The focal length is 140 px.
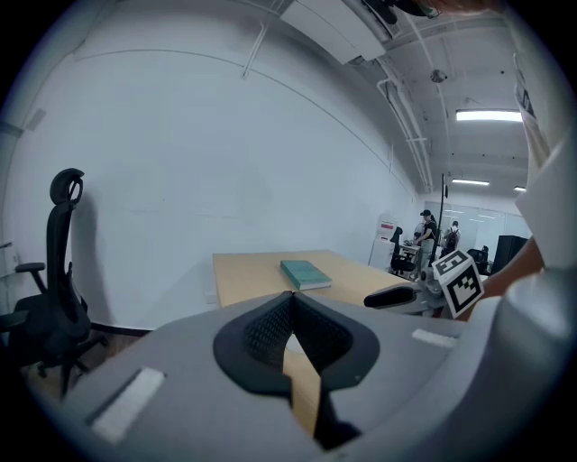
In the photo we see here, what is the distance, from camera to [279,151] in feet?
2.91

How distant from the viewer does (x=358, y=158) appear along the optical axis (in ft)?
4.56

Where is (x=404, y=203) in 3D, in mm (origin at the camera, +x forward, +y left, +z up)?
(2606, -2656, 597)

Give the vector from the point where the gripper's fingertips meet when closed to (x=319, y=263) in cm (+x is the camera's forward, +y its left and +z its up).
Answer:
(76.2, -18.6, -17.0)

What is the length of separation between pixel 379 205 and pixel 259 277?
2.03 metres

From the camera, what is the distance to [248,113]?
2.350ft

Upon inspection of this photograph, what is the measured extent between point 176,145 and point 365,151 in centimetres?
189.7

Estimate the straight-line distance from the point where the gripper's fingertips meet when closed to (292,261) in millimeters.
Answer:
639

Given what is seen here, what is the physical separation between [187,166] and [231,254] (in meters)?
0.57

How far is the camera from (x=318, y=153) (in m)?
1.07

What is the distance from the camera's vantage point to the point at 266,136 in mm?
816

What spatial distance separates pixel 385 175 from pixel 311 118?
1.61m

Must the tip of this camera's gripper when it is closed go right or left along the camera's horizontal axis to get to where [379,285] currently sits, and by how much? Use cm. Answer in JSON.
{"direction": "right", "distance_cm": 45.8}

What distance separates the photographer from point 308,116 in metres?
0.95

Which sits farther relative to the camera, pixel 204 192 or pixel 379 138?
pixel 379 138

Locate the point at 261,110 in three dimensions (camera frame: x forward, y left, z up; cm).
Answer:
(75.5, 19.5, 81.7)

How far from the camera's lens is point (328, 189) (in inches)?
47.16

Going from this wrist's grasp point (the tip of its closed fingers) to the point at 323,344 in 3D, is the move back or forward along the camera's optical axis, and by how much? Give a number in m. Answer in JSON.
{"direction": "back", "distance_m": 0.039}

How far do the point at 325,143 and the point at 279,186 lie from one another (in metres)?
0.63

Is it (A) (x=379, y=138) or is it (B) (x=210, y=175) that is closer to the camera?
(B) (x=210, y=175)

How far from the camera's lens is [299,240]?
111.4cm

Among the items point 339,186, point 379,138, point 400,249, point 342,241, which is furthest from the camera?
point 400,249

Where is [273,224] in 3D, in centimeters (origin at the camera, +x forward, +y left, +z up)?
(96.3, 11.8, 3.5)

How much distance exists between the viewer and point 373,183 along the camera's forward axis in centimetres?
165.7

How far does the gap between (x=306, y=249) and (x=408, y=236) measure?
12.966 feet

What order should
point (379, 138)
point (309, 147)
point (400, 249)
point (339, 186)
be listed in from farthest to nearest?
1. point (400, 249)
2. point (379, 138)
3. point (339, 186)
4. point (309, 147)

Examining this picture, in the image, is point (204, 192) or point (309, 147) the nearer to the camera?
point (204, 192)
